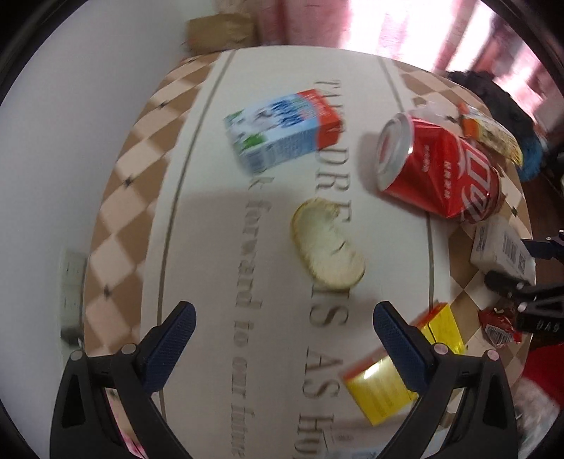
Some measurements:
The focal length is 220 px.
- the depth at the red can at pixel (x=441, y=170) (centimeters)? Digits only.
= 12
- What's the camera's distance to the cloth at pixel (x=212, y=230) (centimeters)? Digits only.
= 16
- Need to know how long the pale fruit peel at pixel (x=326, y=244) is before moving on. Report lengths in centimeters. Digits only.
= 7
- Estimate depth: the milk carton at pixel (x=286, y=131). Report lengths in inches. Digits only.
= 6
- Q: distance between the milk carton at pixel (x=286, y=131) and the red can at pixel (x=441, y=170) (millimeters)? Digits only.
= 117
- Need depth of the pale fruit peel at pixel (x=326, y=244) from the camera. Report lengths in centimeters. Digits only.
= 16
